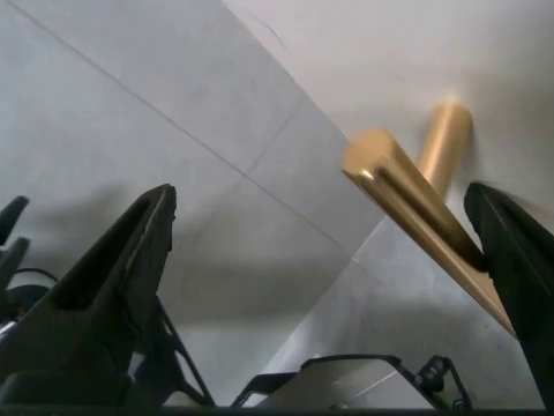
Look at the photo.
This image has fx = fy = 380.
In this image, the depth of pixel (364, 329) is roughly 33.3 inches.
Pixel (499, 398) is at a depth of 24.1 inches.
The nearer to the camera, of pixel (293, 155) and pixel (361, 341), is pixel (293, 155).
